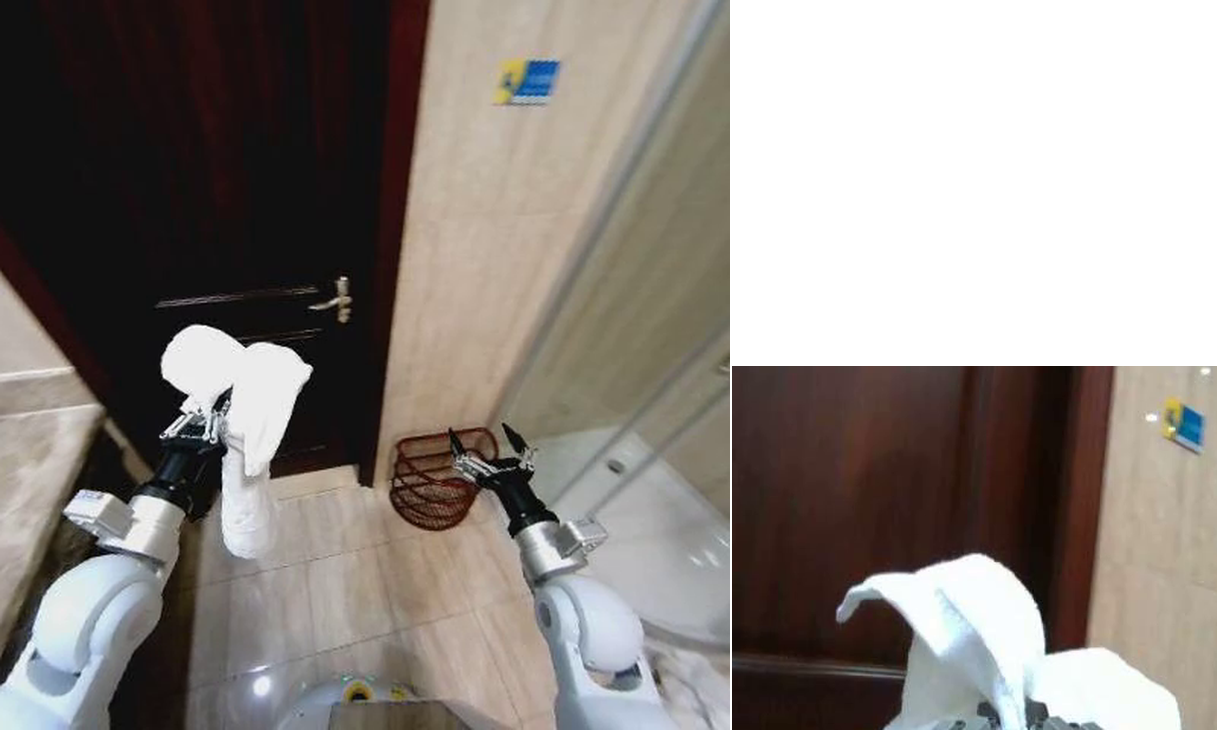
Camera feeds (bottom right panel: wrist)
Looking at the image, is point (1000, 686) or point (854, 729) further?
point (854, 729)

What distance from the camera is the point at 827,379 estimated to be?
2.140 feet

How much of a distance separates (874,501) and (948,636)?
50.9 cm

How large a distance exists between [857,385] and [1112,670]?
0.579m

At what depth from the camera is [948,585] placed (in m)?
0.208

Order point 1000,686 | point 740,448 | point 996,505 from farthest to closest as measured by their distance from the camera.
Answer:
1. point 996,505
2. point 740,448
3. point 1000,686

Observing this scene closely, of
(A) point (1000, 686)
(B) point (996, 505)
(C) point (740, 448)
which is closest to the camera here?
(A) point (1000, 686)

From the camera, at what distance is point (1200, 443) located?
2.729 ft

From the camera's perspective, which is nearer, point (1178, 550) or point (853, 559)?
point (853, 559)

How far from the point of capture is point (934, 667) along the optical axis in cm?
20.7

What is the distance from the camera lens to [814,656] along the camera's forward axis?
2.096 feet

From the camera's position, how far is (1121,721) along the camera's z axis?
0.206 metres

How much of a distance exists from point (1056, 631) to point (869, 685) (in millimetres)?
332

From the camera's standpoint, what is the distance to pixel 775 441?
623 mm

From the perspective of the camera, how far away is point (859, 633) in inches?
26.18

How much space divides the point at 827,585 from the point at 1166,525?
0.656 meters

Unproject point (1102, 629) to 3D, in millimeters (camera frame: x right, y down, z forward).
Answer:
(243, 115, 720)

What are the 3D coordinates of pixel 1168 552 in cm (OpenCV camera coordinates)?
(39.9, 0.7, 78.5)

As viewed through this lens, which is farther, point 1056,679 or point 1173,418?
point 1173,418

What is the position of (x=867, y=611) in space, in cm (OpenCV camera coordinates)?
(-18.3, 8.2, 66.9)

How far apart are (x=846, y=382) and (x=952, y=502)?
0.756 feet

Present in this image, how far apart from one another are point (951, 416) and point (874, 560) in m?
0.242

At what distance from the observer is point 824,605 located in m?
0.646
